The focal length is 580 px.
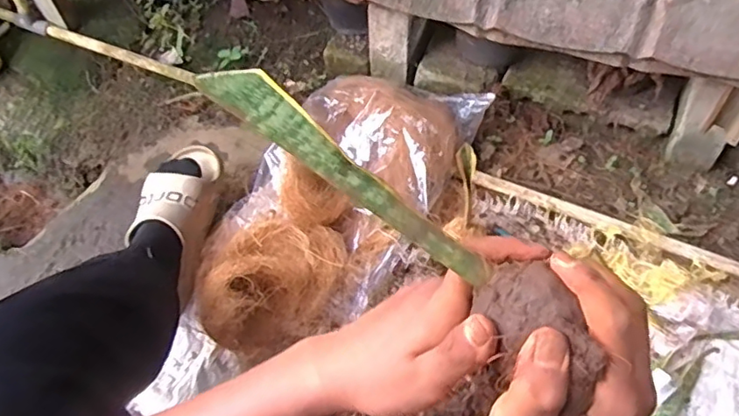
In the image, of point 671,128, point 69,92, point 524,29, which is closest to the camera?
point 524,29

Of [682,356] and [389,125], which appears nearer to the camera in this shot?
[682,356]

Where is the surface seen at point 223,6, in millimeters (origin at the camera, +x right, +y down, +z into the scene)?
(-336, -464, 1305)

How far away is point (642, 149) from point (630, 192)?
0.330 feet

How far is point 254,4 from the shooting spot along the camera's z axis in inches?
51.17

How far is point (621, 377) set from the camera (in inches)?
10.76

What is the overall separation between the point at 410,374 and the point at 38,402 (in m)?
0.350

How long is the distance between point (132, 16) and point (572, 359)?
1230 millimetres

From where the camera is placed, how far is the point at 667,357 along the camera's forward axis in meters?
0.820

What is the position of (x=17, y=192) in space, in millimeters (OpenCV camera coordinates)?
(-728, -33, 1185)

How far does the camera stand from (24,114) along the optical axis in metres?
1.124

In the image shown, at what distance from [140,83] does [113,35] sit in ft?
0.441

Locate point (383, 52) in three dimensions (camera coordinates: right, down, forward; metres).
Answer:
(0.026, -0.286, 1.054)

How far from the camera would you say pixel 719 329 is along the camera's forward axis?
2.758 feet

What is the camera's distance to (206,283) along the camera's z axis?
30.70 inches

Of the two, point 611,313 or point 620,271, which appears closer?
point 611,313

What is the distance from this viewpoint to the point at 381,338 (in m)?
0.348

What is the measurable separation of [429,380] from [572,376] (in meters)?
0.077

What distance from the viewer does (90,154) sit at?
42.23 inches

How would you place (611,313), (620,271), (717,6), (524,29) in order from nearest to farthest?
(611,313)
(717,6)
(524,29)
(620,271)

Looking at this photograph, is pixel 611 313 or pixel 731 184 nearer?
pixel 611 313

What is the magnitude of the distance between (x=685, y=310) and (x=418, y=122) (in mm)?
472

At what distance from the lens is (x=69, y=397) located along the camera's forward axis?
1.678 feet
